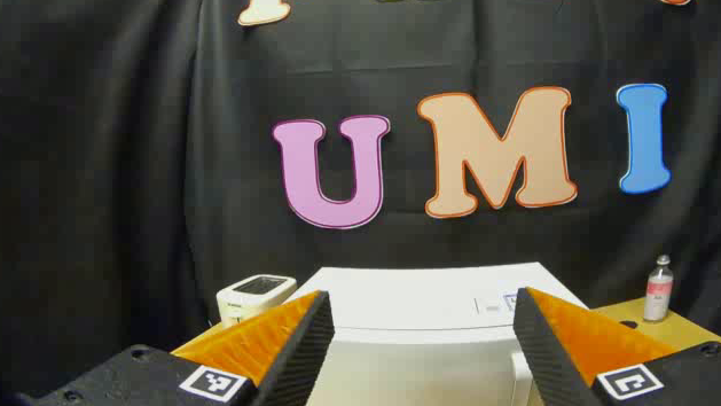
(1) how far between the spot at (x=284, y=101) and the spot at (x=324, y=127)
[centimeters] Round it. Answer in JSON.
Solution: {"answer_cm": 13}
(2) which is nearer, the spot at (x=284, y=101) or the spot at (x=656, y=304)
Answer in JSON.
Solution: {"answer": "spot at (x=656, y=304)"}
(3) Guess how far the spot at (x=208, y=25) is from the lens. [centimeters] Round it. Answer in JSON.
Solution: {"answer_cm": 90}
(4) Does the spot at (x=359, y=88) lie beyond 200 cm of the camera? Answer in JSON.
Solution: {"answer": false}
